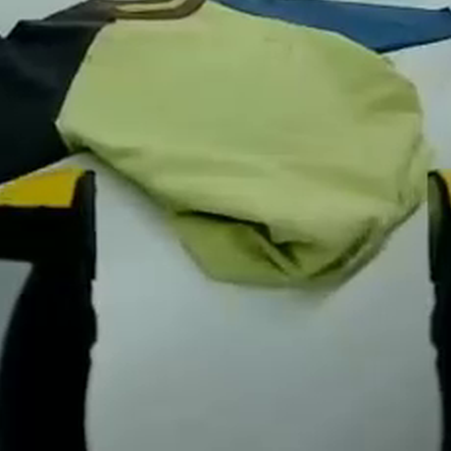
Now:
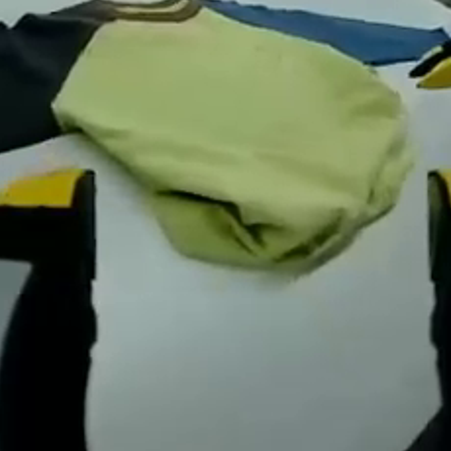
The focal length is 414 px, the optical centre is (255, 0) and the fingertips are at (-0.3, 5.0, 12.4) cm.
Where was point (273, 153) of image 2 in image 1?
[296, 162]
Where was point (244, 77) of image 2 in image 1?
[254, 75]
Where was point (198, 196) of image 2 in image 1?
[222, 216]
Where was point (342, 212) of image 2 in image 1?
[373, 222]
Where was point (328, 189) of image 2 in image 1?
[356, 194]
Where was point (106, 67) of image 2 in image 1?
[110, 75]
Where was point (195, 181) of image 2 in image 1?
[218, 201]
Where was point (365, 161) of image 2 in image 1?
[389, 161]
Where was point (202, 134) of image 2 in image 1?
[213, 141]
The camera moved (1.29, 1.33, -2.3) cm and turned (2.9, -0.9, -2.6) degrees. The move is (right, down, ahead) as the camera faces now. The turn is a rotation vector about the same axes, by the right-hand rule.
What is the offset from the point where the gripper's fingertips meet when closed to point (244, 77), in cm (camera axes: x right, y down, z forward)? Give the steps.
Same point in image 1: (254, 75)
Lens distortion: small
Corrected for the turn = (254, 75) rotated by (-2.9, 0.9, 2.6) degrees = (257, 97)
Shift in y = 97 - 77 = 20 px
Pixels from centre = 97 - 0 = 97 px
Depth = (focal length * move down - pixels from centre * move ahead) / shift = (414 * 1.33 - 97 * (-2.3)) / 20 = (550.62 - (-223.1)) / 20 = 773.72 / 20 = 38.7 cm
Right of the camera = (x - centre x) * depth / focal length = (244 - 255) * 38.7 / 414 = -1.0 cm
Down from the camera = (y - centre y) * depth / focal length = (77 - 0) * 38.7 / 414 = 7.2 cm
From the fingertips = (right, down, depth) - fingertips = (-1.0, 7.2, 38.7) - (-0.3, 5.0, 12.4) = (-0.7, 2.2, 26.3) cm
Is that point where the fingertips would close? no
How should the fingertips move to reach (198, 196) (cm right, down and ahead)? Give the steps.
Same point in image 1: (222, 216)
Lens distortion: too large to triangulate
Depth by eye ≈ 23.0 cm
Right of the camera ≈ -3.5 cm
Down from the camera ≈ 12.0 cm
From the fingertips = (right, down, depth) - fingertips = (-3.5, 12.0, 23.0) - (-0.3, 5.0, 12.4) = (-3.2, 7.0, 10.6) cm
Is that point where the fingertips would close? no
